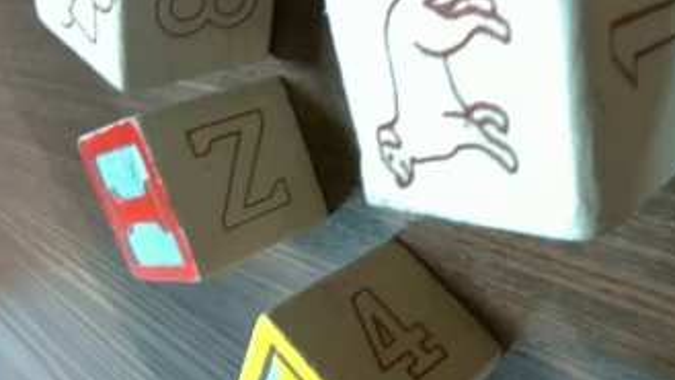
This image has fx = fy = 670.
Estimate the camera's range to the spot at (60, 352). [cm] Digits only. 34.8
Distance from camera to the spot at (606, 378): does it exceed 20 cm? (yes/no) no
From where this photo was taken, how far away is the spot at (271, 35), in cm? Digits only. 12.7
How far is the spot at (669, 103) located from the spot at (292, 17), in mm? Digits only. 75
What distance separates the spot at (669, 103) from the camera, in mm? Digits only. 62
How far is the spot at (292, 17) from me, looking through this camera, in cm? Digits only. 12.1
